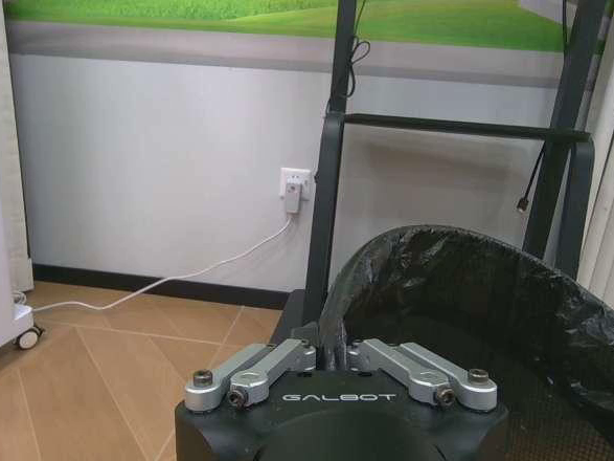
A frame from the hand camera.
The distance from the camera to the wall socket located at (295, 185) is 1.141 meters.
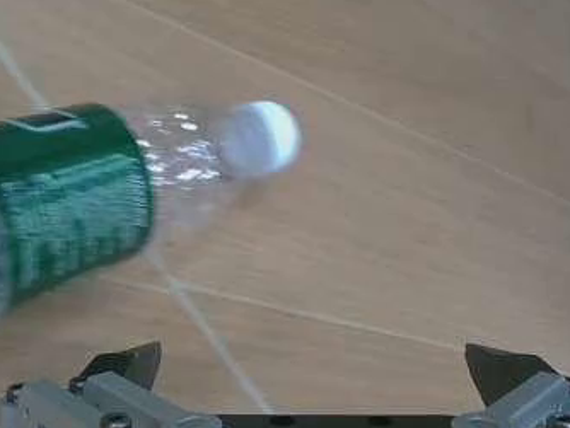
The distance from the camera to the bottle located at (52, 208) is 0.195 meters.
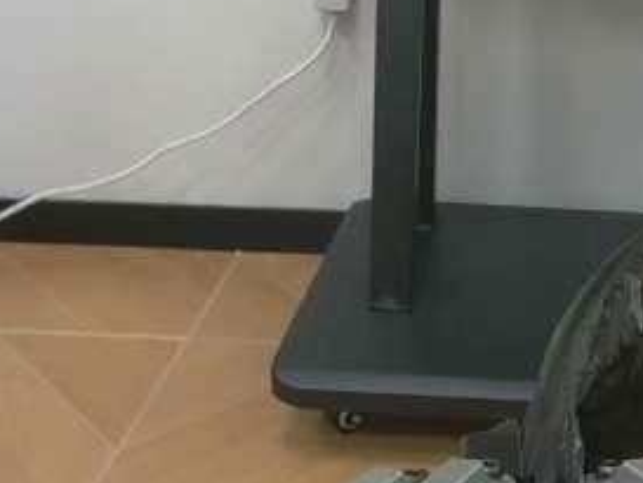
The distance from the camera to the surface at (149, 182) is 1.228 meters.
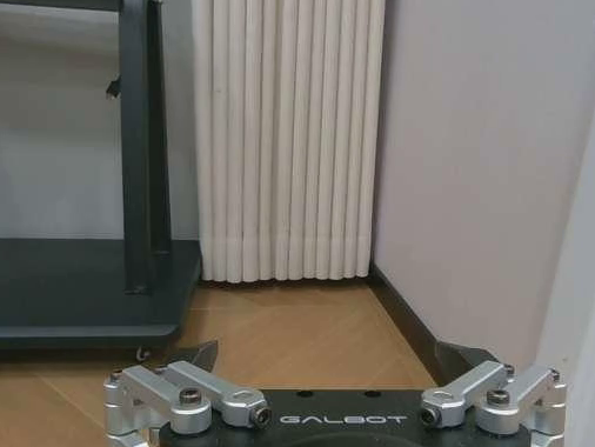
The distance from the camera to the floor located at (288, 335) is 0.851 meters.
